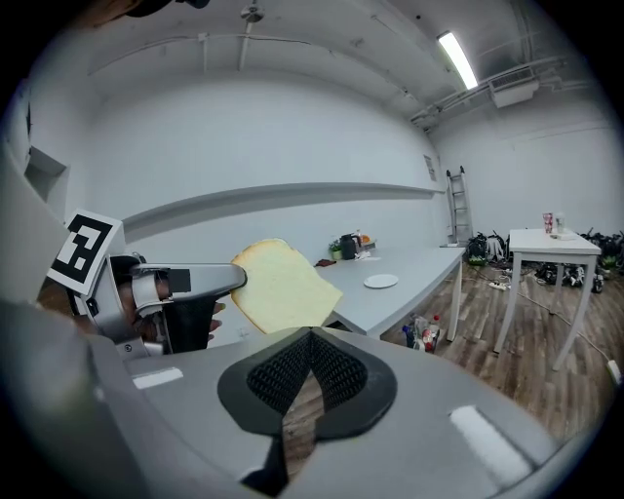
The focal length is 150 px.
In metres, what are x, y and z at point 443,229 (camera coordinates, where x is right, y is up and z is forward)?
(2.811, 0.444, 2.537)

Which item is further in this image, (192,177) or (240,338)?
(240,338)

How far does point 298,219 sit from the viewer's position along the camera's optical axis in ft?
4.317

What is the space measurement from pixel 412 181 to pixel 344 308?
232.4 cm

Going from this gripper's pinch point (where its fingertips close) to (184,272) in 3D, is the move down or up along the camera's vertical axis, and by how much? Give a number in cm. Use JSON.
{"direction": "up", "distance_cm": 3.4}

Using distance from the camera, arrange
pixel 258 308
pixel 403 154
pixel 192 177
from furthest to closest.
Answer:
pixel 403 154 → pixel 192 177 → pixel 258 308

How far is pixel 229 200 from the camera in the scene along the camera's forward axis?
3.559ft

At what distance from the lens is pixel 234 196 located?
3.559 feet

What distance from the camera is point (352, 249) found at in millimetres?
1240

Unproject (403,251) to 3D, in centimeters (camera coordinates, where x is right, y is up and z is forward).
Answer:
(71.4, -1.4, 105.0)

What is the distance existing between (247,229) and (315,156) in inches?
35.69

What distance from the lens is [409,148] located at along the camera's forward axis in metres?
1.909

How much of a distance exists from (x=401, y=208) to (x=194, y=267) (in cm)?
237.7

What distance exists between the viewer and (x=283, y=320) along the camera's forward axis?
0.509 ft

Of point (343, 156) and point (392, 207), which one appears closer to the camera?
point (343, 156)

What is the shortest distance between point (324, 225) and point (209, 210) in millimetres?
1025

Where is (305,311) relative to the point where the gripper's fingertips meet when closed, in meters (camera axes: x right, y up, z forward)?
(-0.001, -0.021, 0.065)

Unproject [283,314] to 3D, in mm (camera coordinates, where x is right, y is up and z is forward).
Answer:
(-33, -73, 158)

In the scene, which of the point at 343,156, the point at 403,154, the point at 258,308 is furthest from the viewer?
the point at 403,154

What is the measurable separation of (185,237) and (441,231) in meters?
4.002

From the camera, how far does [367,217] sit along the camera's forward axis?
5.365 feet

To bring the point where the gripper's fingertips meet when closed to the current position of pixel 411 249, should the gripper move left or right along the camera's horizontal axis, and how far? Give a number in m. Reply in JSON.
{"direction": "right", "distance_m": 0.828}

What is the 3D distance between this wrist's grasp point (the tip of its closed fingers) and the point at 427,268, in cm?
77.3

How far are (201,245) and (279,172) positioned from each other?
0.849 meters

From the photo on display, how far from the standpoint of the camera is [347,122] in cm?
141.5

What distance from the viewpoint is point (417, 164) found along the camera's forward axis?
1983 mm

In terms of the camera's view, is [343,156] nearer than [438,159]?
Yes
